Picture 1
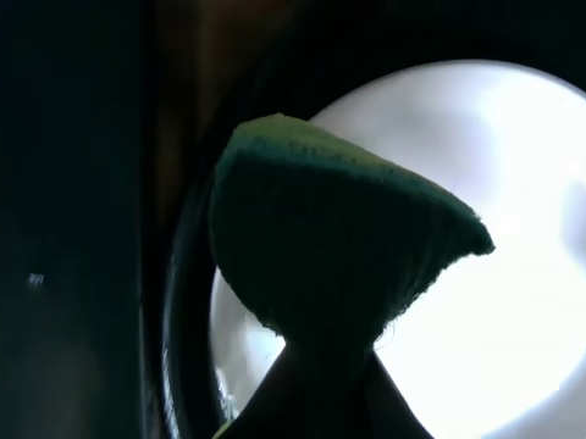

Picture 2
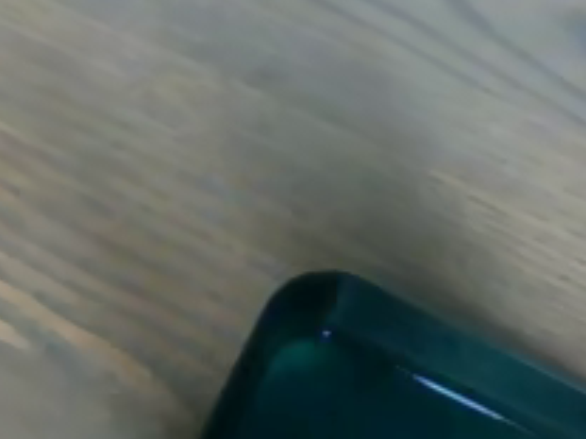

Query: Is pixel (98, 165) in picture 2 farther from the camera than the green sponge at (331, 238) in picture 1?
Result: yes
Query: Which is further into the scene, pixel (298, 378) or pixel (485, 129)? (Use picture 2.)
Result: pixel (485, 129)
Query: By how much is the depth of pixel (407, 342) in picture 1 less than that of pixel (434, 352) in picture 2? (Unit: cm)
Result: 15.8cm
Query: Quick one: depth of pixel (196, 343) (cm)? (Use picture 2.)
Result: 32.8cm
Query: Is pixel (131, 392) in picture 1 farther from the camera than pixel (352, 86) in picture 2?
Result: no
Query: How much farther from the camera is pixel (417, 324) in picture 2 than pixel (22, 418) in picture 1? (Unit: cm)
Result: 15.4cm
